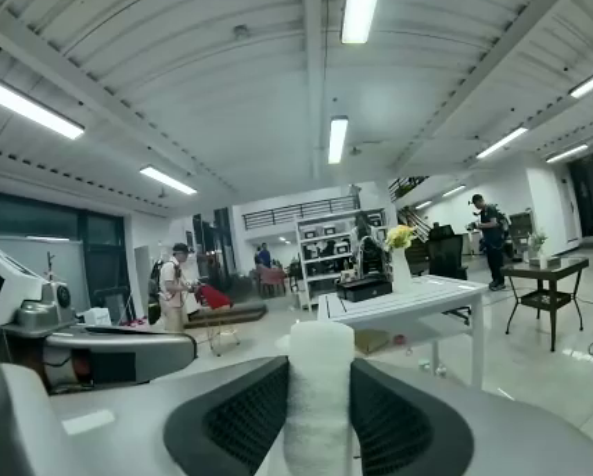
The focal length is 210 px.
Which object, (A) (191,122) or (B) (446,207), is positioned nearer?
(A) (191,122)

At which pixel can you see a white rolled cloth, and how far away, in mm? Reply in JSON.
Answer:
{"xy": [320, 400], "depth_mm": 77}

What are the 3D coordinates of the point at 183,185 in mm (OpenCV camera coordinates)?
(-1833, -870, 3229)

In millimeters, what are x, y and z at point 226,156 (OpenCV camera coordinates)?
(-1164, -1354, 3353)

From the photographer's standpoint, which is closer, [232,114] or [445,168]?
[232,114]

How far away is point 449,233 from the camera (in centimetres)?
222.2

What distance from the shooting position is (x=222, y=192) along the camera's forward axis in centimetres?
469.1

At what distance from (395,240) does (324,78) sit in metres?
1.89

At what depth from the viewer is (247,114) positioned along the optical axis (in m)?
2.45

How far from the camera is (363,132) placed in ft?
10.32

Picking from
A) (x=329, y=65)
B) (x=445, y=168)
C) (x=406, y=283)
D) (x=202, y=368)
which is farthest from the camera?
(x=445, y=168)

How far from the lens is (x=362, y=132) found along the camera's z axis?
10.320ft

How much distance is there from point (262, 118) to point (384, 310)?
2717mm

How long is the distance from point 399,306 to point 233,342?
2.93 meters

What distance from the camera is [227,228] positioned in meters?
5.28

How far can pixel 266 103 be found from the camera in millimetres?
2305

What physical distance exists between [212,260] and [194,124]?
3523mm

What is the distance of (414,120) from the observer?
277.5 centimetres
